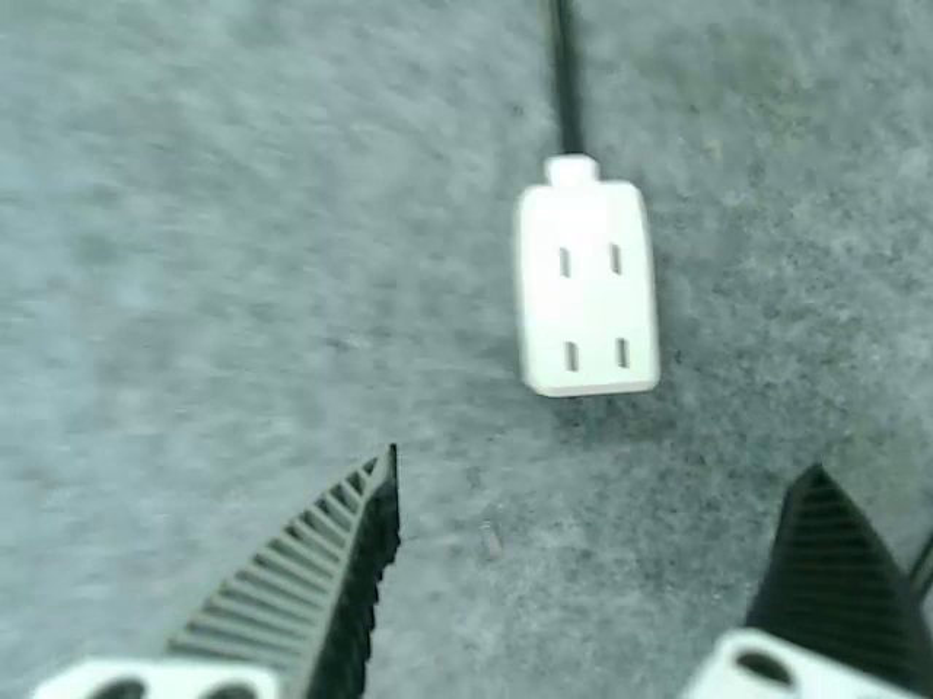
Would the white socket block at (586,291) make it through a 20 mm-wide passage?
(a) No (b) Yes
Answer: (a)
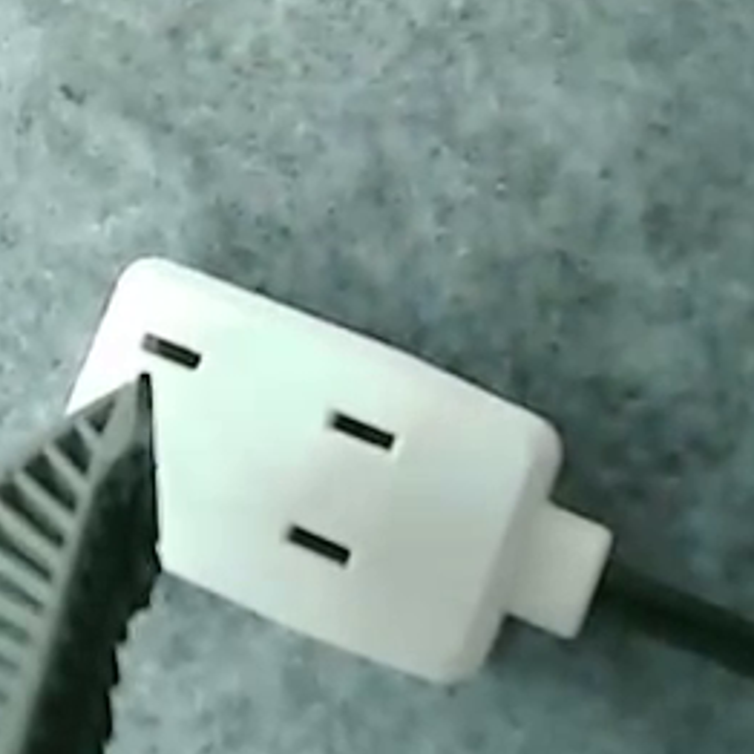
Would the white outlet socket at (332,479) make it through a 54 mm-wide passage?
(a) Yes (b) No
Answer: (a)
